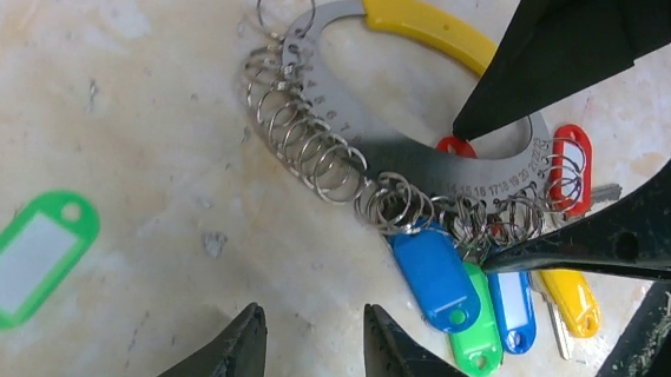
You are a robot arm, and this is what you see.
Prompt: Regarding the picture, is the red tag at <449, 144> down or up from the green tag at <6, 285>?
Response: up

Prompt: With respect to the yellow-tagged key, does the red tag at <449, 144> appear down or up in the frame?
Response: up

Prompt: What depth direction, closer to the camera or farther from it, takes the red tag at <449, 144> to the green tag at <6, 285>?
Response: closer

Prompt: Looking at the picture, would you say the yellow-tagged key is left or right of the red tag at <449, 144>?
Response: right

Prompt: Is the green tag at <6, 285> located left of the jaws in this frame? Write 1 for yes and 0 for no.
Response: 1

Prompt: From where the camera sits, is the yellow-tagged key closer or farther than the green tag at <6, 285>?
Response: farther

